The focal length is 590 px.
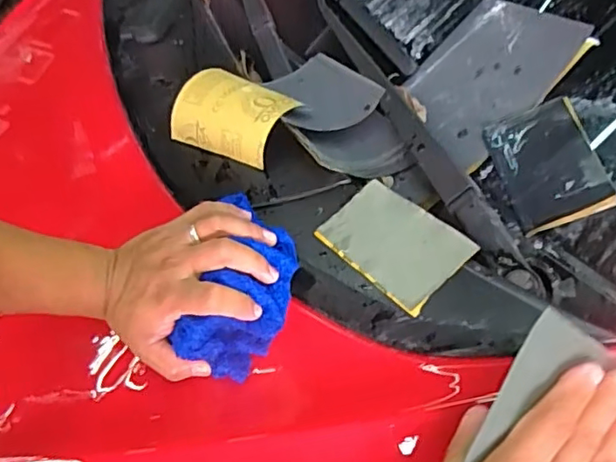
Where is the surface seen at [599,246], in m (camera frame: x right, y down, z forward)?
(0.217, 0.013, 0.461)

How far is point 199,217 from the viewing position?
0.485 m

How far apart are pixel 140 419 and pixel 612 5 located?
1.776 feet

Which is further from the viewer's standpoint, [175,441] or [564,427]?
[175,441]

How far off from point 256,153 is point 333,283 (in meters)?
0.167

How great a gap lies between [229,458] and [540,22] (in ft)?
1.528

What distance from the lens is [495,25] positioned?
0.598m

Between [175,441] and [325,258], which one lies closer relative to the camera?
[175,441]

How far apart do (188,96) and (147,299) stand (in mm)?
262

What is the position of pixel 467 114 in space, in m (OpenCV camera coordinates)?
(0.147, -0.107, 0.575)

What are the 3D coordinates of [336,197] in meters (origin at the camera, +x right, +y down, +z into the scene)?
(0.024, -0.028, 0.527)

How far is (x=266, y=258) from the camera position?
0.469 m

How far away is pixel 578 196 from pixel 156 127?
43.7 centimetres

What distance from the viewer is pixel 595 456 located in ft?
1.123

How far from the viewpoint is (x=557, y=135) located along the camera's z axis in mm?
511

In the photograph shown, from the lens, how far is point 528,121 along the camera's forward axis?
53.4 centimetres

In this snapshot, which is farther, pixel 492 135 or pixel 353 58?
pixel 353 58

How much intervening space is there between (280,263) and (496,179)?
8.08 inches

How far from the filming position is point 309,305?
0.471 m

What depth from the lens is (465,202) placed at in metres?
0.486

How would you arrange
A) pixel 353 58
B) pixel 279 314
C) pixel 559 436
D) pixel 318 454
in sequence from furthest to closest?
1. pixel 353 58
2. pixel 279 314
3. pixel 318 454
4. pixel 559 436

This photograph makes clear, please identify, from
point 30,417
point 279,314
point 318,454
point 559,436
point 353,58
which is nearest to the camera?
point 559,436

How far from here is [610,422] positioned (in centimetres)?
34.8
